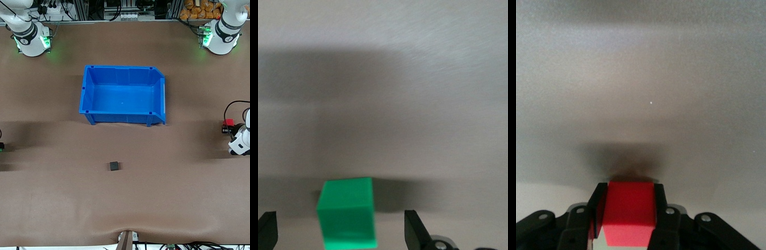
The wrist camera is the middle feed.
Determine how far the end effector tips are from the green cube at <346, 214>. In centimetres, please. roughly 3.0 centimetres
